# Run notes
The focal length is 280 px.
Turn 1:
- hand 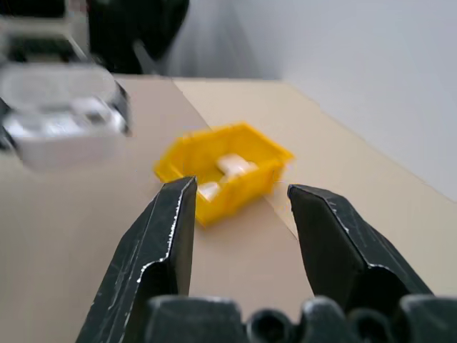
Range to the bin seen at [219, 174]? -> Roughly 454 millimetres from the viewpoint.
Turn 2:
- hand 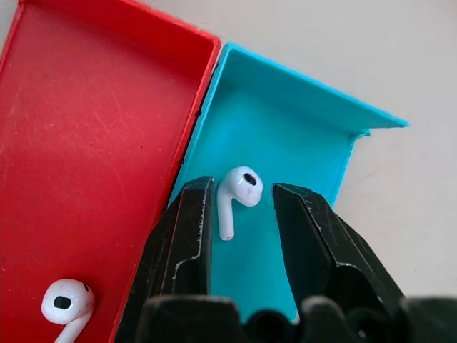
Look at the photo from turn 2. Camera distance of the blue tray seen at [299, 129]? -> Estimated at 127 millimetres.
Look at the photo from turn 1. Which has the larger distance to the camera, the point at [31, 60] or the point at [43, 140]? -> The farther one is the point at [31, 60].
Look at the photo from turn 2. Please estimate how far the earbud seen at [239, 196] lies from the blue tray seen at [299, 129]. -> It comes to 43 millimetres.
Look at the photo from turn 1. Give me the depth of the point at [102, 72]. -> Looks like 151 millimetres.
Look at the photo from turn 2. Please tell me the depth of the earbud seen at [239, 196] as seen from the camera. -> I'd say 114 millimetres.
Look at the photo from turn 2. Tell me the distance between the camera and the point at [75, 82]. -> Estimated at 111 millimetres.
